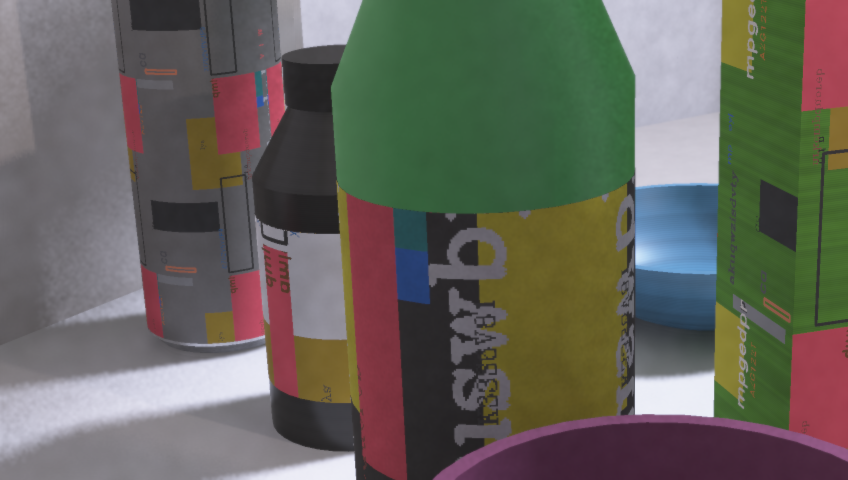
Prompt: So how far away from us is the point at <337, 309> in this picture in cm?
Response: 38.1 cm

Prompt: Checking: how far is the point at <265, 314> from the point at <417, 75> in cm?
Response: 17.5 cm

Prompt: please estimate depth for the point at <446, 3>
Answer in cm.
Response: 23.7 cm

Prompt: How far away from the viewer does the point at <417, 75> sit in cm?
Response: 23.8 cm

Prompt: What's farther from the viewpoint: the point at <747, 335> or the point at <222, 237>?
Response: The point at <222, 237>

